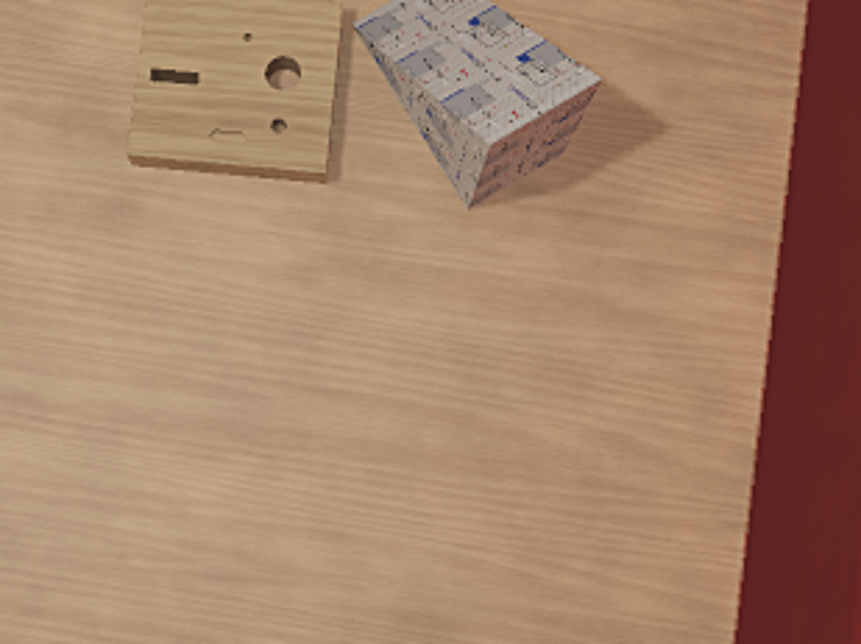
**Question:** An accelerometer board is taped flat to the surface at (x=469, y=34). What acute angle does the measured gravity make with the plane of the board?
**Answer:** About 39°.

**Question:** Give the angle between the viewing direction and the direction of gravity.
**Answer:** About 8°.

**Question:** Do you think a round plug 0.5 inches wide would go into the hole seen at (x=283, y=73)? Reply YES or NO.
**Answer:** YES.

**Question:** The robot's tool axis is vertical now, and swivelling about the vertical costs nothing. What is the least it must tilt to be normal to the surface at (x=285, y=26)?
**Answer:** About 0°.

